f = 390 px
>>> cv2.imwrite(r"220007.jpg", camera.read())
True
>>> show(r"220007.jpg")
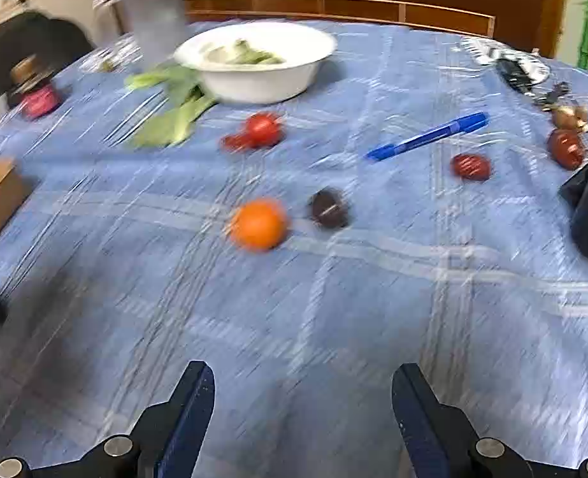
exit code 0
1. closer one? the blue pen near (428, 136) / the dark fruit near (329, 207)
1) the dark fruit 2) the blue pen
1
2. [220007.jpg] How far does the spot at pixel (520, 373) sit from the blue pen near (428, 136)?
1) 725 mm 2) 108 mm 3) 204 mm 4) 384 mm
3
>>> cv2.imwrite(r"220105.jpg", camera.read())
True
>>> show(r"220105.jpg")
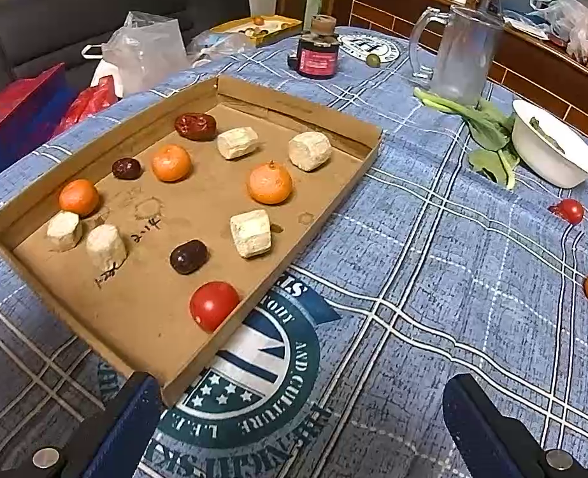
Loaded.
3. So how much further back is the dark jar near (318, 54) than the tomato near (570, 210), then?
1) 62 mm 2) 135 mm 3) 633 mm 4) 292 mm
2
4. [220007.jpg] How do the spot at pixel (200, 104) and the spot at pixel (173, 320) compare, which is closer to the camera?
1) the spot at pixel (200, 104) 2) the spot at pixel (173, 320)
2
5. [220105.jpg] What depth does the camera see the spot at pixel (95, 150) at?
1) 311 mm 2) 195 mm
1
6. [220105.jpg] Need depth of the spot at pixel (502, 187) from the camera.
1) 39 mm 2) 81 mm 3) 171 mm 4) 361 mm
4
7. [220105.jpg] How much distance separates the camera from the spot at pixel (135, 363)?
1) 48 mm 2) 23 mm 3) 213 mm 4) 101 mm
3
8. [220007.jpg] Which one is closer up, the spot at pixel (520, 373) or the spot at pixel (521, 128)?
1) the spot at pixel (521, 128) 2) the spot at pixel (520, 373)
2
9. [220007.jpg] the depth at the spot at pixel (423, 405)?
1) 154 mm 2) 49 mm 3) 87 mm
3
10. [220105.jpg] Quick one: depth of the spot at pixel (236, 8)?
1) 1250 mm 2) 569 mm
1
